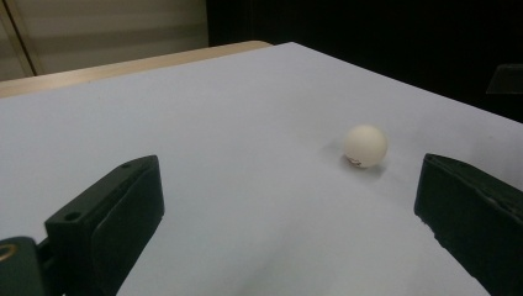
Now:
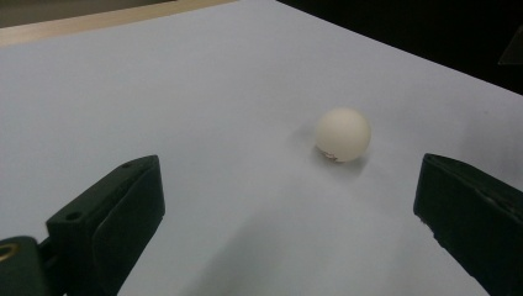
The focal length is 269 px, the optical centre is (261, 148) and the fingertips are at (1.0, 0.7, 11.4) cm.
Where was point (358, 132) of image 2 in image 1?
[377, 143]
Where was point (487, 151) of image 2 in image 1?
[491, 167]
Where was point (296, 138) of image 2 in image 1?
[325, 150]
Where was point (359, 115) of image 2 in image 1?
[378, 130]
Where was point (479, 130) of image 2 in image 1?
[484, 150]
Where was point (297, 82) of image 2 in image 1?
[325, 109]
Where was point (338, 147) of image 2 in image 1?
[361, 154]
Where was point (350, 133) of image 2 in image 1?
[371, 144]
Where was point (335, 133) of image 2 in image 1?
[358, 143]
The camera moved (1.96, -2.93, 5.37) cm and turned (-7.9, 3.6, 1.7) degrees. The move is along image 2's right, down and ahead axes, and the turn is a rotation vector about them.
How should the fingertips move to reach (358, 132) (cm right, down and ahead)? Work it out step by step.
Same point in image 1: (377, 143)
Lens distortion: small
With the camera's turn undone = (377, 143) rotated by (7.9, -3.6, -1.7) degrees = (358, 103)
Shift in y = 103 - 132 = -29 px
Pixels from centre = 103 - 148 = -45 px
Depth = (focal length × move down - pixels from centre × move ahead) / shift = (269 × (-2.93) - (-45) × 5.37) / (-29) = (-788.17 - (-241.65)) / (-29) = -546.52 / (-29) = 18.8 cm
Right of the camera = (x - centre x) × depth / focal length = (358 - 261) × 18.8 / 269 = 6.8 cm
Down from the camera = (y - centre y) × depth / focal length = (132 - 148) × 18.8 / 269 = -1.1 cm
Offset = (right, down, depth) - fingertips = (6.8, -1.1, 18.8) - (1.0, 0.7, 11.4) = (5.8, -1.8, 7.4) cm
Is that point where the fingertips would close? no
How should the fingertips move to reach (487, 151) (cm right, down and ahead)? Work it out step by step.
Same point in image 1: (491, 167)
Lens distortion: small
With the camera's turn undone = (491, 167) rotated by (7.9, -3.6, -1.7) degrees = (463, 124)
Shift in y = 124 - 151 = -27 px
Pixels from centre = 124 - 148 = -24 px
Depth = (focal length × move down - pixels from centre × move ahead) / shift = (269 × (-2.93) - (-24) × 5.37) / (-27) = (-788.17 - (-128.88)) / (-27) = -659.29 / (-27) = 24.4 cm
Right of the camera ≈ 20.8 cm
Down from the camera ≈ 0.3 cm
Offset = (right, down, depth) - fingertips = (20.8, 0.3, 24.4) - (1.0, 0.7, 11.4) = (19.8, -0.4, 13.0) cm
Is that point where the fingertips would close? no
